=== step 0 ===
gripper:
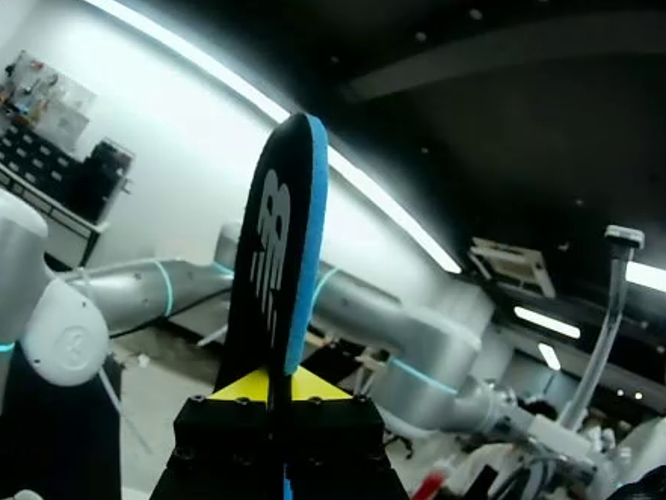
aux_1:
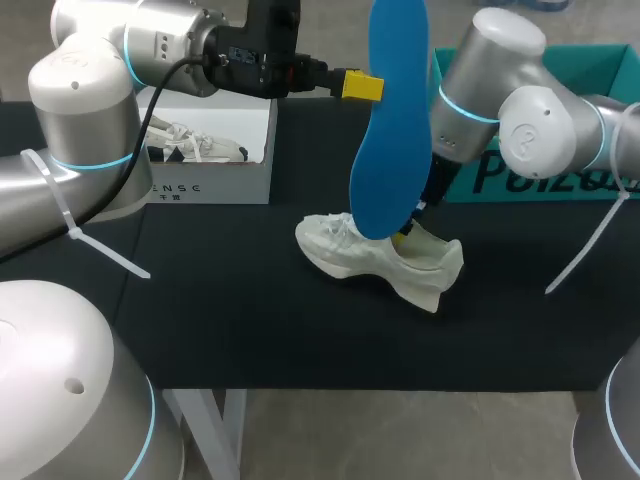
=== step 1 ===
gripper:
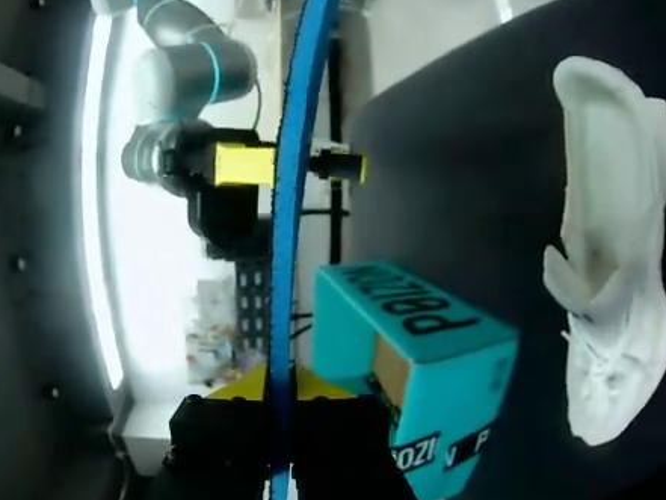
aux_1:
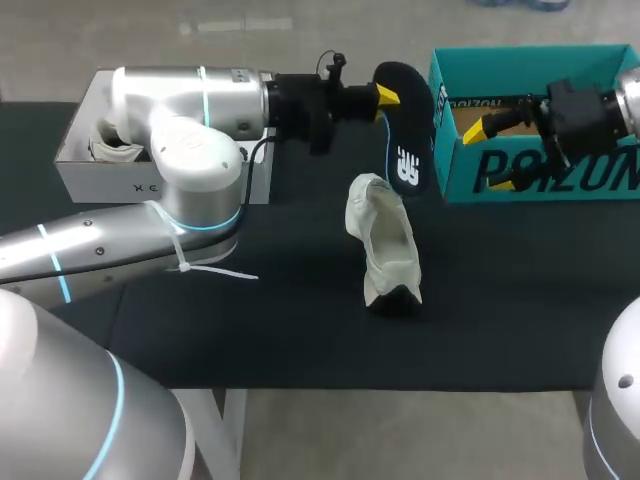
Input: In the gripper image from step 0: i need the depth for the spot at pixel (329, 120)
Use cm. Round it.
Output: 320 centimetres
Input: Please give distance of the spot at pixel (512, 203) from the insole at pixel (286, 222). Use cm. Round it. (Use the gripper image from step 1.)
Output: 35 centimetres
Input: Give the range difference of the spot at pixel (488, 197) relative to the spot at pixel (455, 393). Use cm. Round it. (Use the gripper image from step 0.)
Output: 316 centimetres
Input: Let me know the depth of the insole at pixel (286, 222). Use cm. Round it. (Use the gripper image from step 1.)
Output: 8 centimetres
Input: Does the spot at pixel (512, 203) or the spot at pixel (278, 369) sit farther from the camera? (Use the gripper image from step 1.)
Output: the spot at pixel (512, 203)
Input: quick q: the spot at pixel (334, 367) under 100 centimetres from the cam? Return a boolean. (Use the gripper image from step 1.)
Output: true
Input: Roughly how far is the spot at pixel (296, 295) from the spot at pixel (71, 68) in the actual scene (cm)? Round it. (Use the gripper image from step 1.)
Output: 340 centimetres
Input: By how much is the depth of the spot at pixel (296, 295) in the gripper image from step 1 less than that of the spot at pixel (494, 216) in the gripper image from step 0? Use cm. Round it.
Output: 52 centimetres
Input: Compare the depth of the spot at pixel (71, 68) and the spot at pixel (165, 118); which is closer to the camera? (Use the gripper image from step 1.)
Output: the spot at pixel (165, 118)
